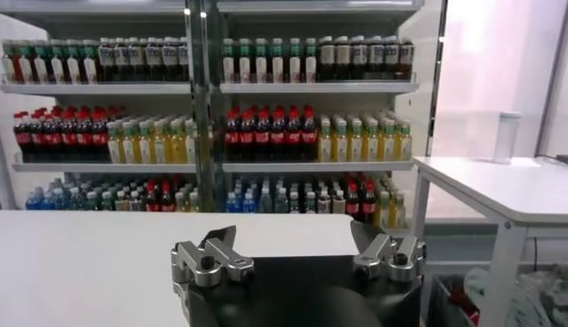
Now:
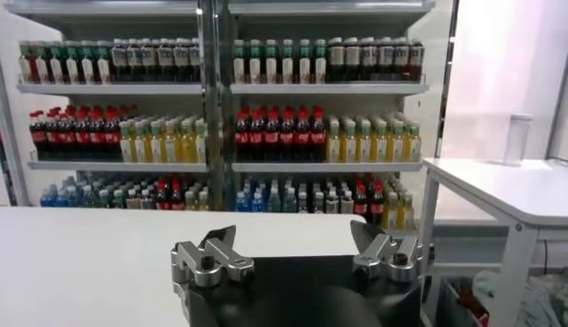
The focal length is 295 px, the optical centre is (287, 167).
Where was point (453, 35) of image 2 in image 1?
[442, 34]
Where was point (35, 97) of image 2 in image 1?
[20, 97]
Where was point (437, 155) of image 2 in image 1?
[427, 154]
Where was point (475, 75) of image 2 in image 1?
[465, 73]
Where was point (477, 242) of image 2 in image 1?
[468, 239]
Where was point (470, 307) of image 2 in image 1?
[462, 306]
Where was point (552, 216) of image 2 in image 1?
[540, 213]
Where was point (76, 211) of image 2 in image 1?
[58, 215]
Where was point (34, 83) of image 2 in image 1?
[18, 83]
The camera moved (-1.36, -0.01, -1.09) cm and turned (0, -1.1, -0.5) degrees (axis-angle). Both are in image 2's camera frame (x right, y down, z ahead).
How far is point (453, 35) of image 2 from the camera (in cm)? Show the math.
Same point in image 1: (442, 34)
Lens distortion: small
With the camera's turn undone = (442, 34) rotated by (0, 1.1, 0.5) degrees = (450, 34)
Shift in x = 450 − 453 = -3 px, too small to triangulate
Depth by eye ≈ 113.2 cm
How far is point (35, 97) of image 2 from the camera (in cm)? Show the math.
Same point in image 1: (20, 97)
Lens distortion: small
With the camera's turn undone = (20, 97) rotated by (0, 1.1, 0.5) degrees = (31, 96)
Shift in x = 31 − 35 = -4 px, too small to triangulate
Depth by eye ≈ 190.6 cm
